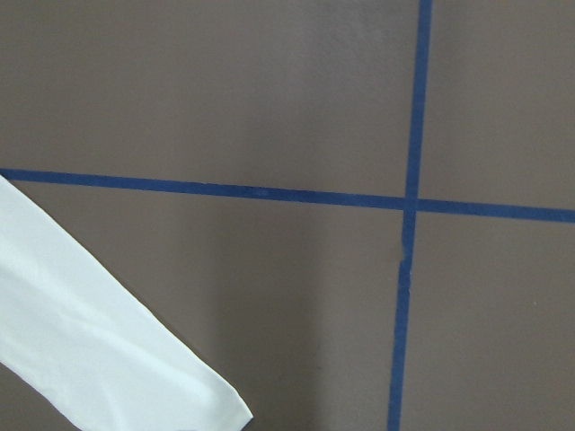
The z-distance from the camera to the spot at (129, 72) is 362 mm.
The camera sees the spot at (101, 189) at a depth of 364 mm.
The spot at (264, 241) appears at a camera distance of 346 mm.
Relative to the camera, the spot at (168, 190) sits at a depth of 357 mm.
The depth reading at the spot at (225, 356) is 349 mm.
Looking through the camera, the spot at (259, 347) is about 346 mm away.
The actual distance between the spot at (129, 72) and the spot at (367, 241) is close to 250 mm.
